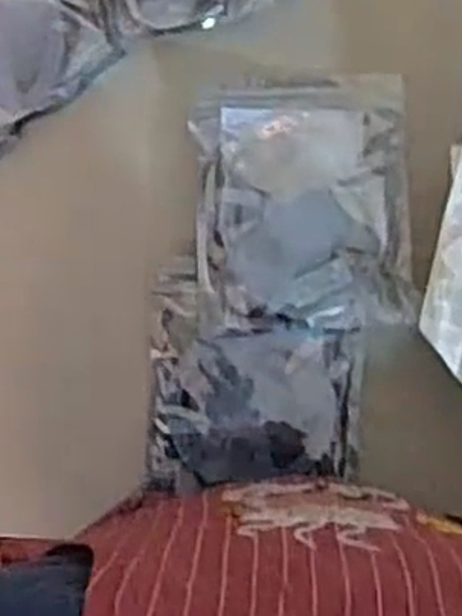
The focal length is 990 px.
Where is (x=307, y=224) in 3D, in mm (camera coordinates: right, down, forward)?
(44, -47, 580)

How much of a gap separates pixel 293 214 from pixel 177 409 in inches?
5.18

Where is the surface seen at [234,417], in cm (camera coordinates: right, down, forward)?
(0.2, 6.4, 57.6)

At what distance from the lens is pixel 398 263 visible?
1.930ft

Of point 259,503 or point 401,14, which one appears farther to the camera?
point 401,14

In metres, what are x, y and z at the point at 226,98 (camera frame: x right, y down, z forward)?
(-0.003, -0.120, 0.584)

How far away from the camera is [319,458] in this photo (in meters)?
0.58

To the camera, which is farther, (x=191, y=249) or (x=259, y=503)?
(x=191, y=249)

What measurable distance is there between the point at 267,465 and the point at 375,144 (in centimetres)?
20.0

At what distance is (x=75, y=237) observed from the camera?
1.909ft

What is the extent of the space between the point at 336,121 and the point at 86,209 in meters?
0.15

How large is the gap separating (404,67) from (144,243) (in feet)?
0.61

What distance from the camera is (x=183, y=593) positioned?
323mm

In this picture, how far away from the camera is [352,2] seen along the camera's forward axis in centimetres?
59.3

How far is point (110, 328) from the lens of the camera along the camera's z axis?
583mm

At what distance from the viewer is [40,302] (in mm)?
580

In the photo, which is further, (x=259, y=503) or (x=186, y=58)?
(x=186, y=58)

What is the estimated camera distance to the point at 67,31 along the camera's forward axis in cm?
57.5

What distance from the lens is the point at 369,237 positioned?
1.926 ft

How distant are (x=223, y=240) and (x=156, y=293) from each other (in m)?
0.05

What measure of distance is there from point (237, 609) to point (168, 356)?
0.918 ft
